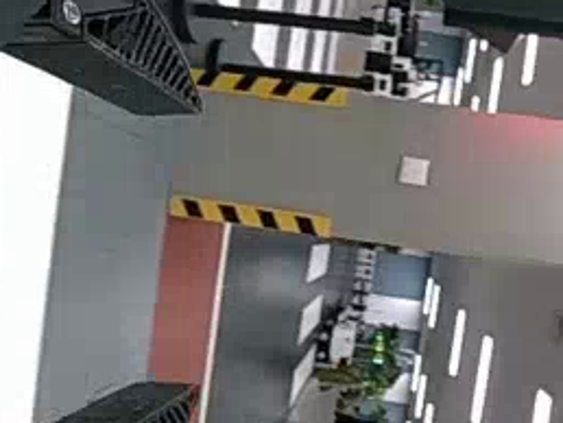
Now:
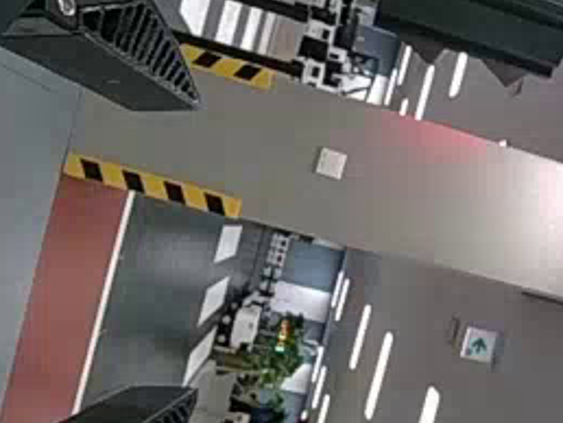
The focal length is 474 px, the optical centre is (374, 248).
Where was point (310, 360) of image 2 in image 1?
[409, 370]
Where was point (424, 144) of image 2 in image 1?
[508, 137]
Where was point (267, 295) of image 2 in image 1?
[360, 309]
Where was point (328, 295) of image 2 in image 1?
[419, 303]
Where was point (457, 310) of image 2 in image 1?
[559, 307]
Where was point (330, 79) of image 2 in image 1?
[397, 89]
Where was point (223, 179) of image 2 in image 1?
[307, 199]
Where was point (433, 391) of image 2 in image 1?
[543, 394]
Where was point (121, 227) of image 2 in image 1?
[221, 259]
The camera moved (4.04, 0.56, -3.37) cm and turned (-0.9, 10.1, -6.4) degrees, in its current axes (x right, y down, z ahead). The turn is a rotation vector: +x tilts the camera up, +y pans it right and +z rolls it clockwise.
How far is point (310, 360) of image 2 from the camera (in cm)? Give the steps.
Match in image 1: (409, 370)
Lens distortion: small
Without the rotation = (409, 370) rotated by (0.9, -10.1, 6.4) degrees = (312, 361)
Disparity in x = 312 − 310 = 2 px, too small to triangulate
Depth by eye ≈ 672.5 cm
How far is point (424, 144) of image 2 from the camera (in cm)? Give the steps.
Match in image 1: (508, 137)
Lens distortion: small
Without the rotation = (508, 137) rotated by (0.9, -10.1, 6.4) degrees = (433, 144)
Disparity in x = 433 − 424 = 9 px, too small to triangulate
Depth by eye ≈ 225.9 cm
